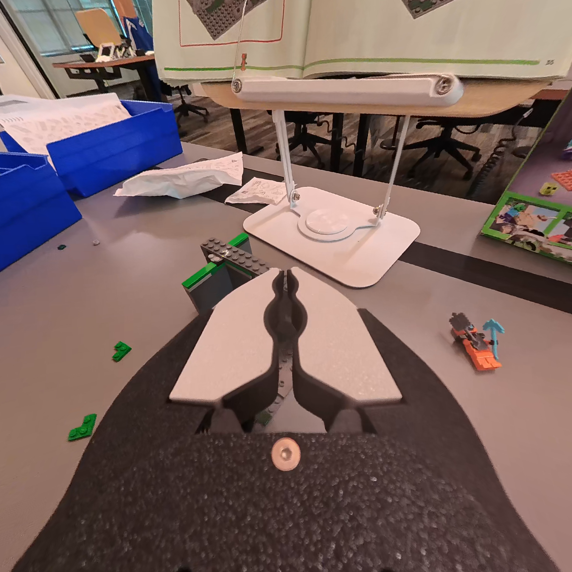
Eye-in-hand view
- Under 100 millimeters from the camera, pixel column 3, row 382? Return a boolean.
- false
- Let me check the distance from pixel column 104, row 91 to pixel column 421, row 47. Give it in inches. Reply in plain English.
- The estimated distance from pixel column 421, row 47 to pixel column 104, row 91 is 156.6 inches.
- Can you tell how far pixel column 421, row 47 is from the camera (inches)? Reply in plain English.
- The distance between the lens and pixel column 421, row 47 is 7.2 inches.
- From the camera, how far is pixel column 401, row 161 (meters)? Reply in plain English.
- The distance between the lens and pixel column 401, row 161 is 2.135 meters.
